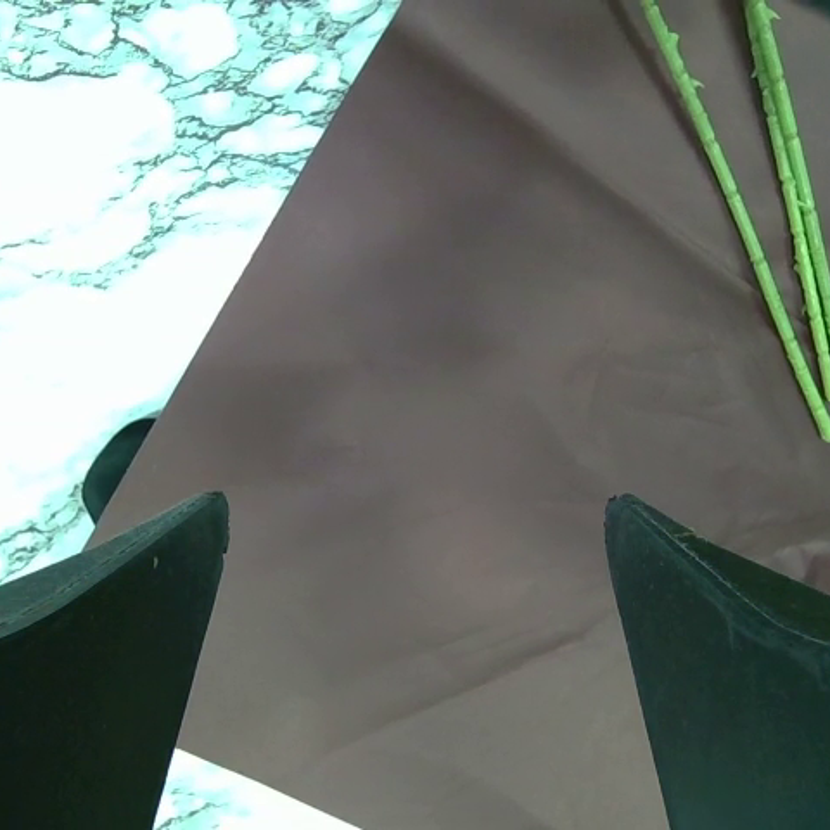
To line the gripper up with the long green stem at pixel (666, 38), it needs to move 92 mm right.
Looking through the camera, the long green stem at pixel (666, 38) is about 256 mm away.
